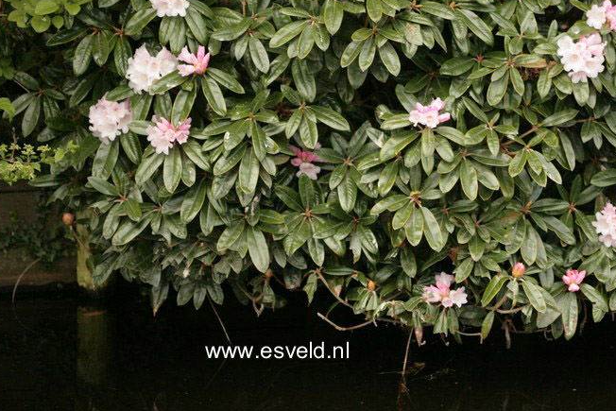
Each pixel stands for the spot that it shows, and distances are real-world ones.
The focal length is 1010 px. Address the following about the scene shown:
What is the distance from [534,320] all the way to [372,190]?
2.70ft

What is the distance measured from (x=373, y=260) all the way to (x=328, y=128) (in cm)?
51

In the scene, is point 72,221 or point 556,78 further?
point 72,221

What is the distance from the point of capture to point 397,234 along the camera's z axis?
10.7ft

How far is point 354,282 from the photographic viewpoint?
3608 millimetres

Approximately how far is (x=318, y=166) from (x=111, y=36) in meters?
0.81

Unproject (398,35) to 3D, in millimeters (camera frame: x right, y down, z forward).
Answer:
(277, -524, 3095)

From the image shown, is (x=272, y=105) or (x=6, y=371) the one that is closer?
(x=272, y=105)

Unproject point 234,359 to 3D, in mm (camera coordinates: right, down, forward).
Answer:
(-281, 595, 3978)

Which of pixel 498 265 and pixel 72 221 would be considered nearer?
pixel 498 265

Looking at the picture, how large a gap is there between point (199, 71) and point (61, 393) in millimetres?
1288

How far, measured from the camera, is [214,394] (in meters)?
3.63

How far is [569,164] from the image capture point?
128 inches

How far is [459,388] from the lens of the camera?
11.9 ft

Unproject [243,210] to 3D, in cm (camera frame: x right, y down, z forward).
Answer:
(-21, 1, 337)

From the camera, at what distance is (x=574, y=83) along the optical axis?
123 inches

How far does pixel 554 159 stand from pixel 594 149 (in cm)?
24

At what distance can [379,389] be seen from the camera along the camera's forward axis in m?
3.62

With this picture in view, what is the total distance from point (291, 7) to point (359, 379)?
1.39m

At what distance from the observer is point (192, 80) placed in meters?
3.23

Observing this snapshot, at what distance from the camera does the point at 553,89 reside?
325 cm
